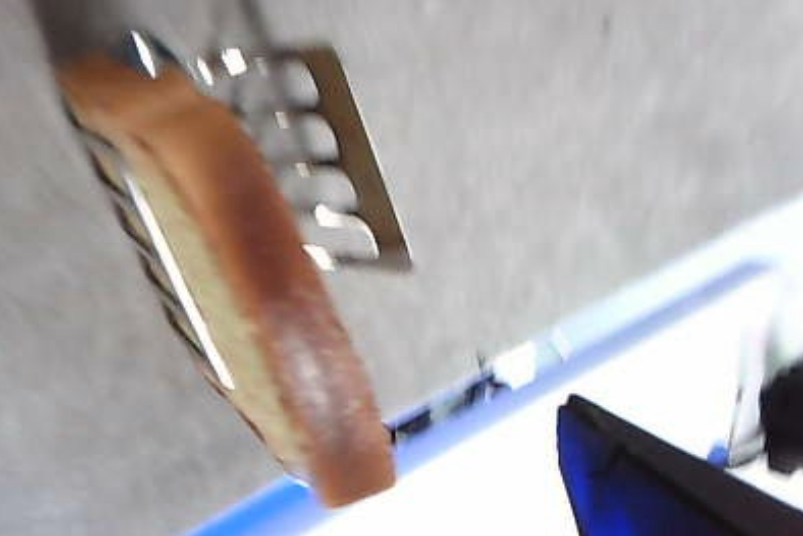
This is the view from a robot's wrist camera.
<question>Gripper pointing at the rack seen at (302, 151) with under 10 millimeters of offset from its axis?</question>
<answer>no</answer>
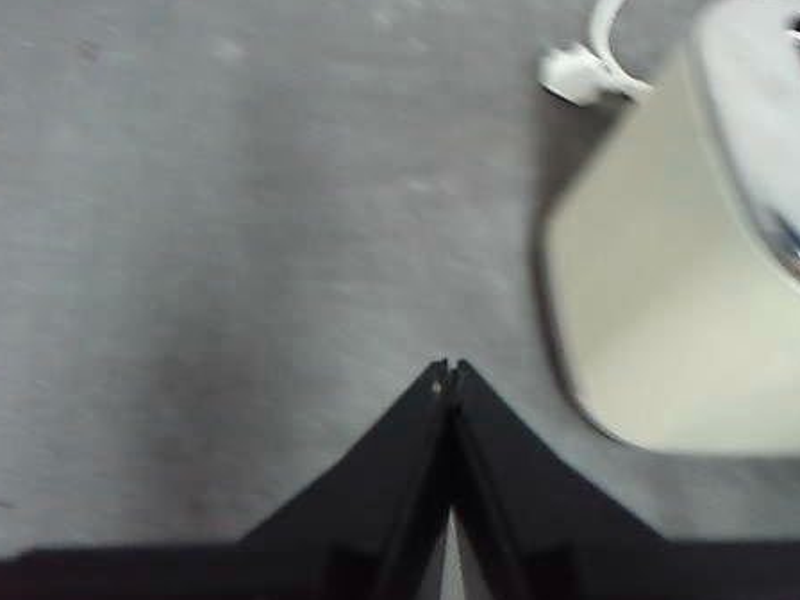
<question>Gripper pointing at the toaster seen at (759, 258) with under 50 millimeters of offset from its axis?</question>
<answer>no</answer>
